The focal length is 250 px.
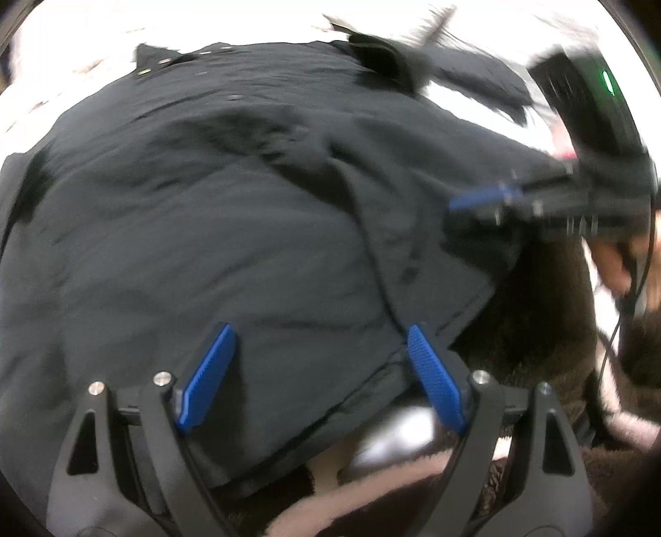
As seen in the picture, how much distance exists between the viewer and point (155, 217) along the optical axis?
0.137 m

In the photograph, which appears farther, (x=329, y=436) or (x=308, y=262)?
(x=308, y=262)

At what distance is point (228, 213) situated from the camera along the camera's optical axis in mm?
145

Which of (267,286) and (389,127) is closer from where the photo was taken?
(267,286)

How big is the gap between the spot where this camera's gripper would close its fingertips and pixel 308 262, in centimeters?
3.6

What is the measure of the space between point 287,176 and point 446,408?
156 millimetres

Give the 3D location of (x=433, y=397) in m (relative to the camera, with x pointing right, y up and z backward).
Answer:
(0.039, -0.047, -0.076)

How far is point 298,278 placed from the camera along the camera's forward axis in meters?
0.130

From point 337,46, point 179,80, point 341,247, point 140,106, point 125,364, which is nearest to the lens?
point 125,364

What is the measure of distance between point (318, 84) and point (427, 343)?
316mm

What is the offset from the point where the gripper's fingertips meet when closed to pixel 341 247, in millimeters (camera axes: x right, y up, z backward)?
(10, 44, -12)

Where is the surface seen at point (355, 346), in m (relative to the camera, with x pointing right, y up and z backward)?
(0.015, -0.040, -0.117)

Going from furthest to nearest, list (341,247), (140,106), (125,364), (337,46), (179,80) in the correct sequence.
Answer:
(337,46), (179,80), (140,106), (341,247), (125,364)

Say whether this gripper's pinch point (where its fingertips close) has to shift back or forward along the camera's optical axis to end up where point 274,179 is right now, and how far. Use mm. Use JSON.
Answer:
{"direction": "forward", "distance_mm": 32}

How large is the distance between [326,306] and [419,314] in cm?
5.0

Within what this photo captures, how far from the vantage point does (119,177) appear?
14.3 centimetres

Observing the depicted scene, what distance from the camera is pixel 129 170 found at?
145 mm

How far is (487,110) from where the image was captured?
0.426 meters

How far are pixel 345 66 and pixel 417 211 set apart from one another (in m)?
0.318

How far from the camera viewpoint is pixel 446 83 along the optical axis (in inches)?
16.83

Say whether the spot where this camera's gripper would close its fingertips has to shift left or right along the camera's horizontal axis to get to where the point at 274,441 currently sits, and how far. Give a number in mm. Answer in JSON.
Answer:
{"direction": "left", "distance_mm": 21}

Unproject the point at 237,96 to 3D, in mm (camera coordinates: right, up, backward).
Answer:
(-98, 190, -233)

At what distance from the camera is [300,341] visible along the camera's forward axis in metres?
0.114

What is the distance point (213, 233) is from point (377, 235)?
9.4cm

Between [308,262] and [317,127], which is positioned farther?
[317,127]

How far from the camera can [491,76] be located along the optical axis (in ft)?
1.253

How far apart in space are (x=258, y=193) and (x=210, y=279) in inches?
2.54
